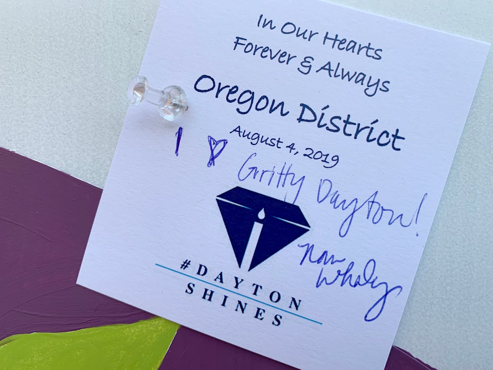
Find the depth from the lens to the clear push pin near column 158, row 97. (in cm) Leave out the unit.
13.3
